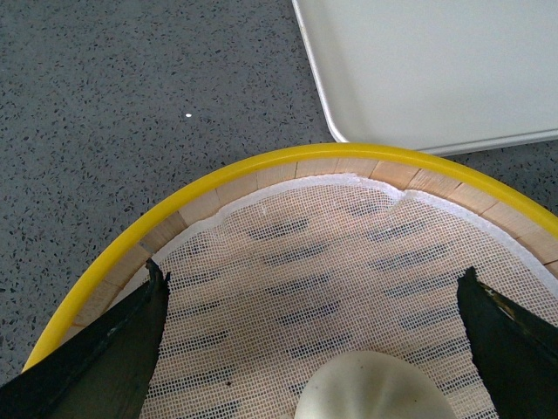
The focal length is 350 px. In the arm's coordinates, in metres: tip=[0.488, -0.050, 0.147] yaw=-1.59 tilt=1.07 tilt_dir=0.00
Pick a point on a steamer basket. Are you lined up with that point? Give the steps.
Steamer basket: at (529, 224)
Going straight down, the gripper lands at: (300, 331)
Gap right in the picture ≈ 0.091 m
Gap up in the picture ≈ 0.035 m
Picture right, in the arm's axes = (cos(yaw), sin(yaw)) = (cos(-1.59), sin(-1.59)) = (-0.019, -1.000)
Picture up, in the arm's axes = (-sin(yaw), cos(yaw)) = (1.000, -0.019)
Move = gap right * picture right + gap up * picture up = 0.091 * (-0.019, -1.000) + 0.035 * (1.000, -0.019) = (0.033, -0.092) m
Target = tip + move = (0.488, -0.050) + (0.033, -0.092) = (0.521, -0.142) m
Distance to move = sqrt(0.033^2 + (-0.092)^2) = 0.098 m
Lined up (within 0.02 m)? 0.098 >= 0.02, so no
